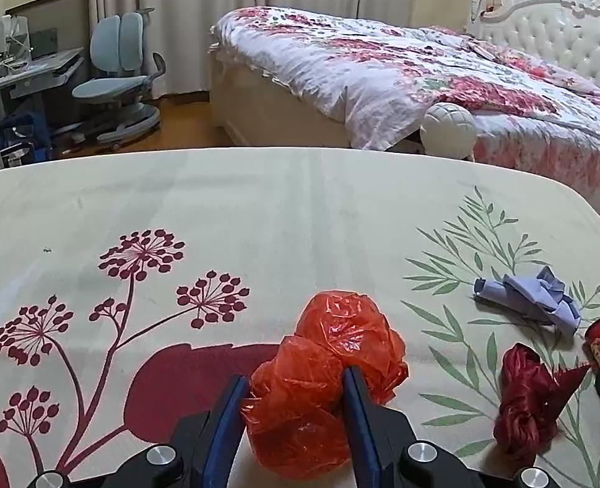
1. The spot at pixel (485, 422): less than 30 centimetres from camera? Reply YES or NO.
YES
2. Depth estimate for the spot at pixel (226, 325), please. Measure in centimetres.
around 18.9 centimetres
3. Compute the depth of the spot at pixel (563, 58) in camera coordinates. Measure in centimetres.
around 180.5 centimetres
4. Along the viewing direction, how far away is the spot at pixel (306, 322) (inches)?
around 5.2 inches
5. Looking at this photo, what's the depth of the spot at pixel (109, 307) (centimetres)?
around 19.4 centimetres
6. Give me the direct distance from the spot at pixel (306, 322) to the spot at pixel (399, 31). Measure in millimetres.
around 2398 millimetres
